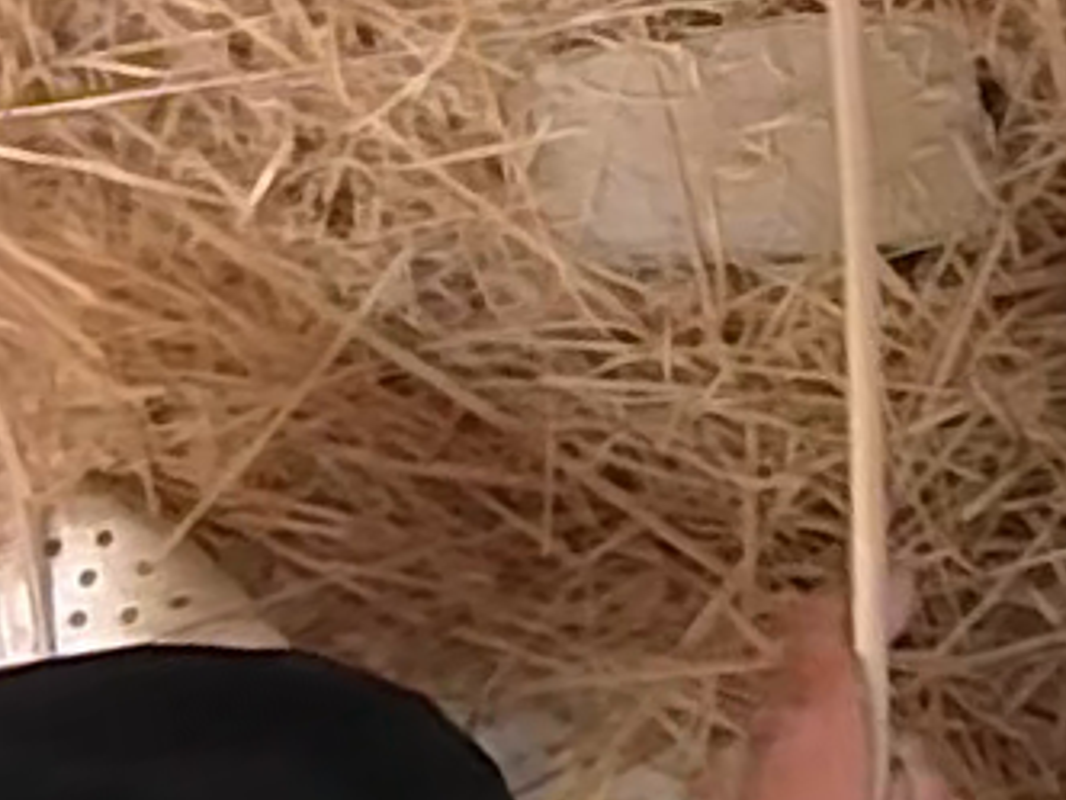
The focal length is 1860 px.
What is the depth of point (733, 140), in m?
0.816
